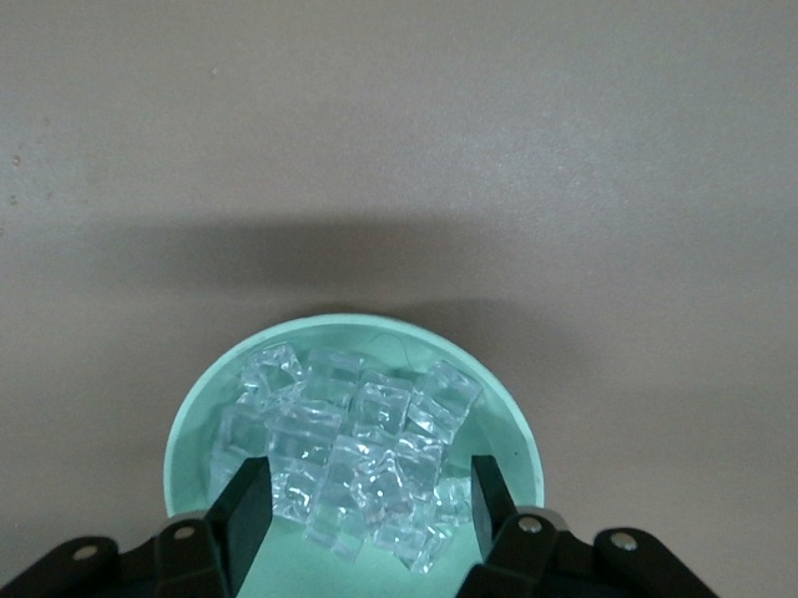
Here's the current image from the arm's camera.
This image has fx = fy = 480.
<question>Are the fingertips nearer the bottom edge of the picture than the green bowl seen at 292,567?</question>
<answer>No.</answer>
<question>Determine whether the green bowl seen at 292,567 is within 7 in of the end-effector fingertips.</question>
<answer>Yes.</answer>
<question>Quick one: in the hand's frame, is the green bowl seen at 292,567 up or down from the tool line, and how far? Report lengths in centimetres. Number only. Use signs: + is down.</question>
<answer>5.5</answer>
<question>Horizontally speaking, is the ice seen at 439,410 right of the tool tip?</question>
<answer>Yes.</answer>
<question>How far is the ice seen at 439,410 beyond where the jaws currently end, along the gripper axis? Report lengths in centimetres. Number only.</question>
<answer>3.2</answer>
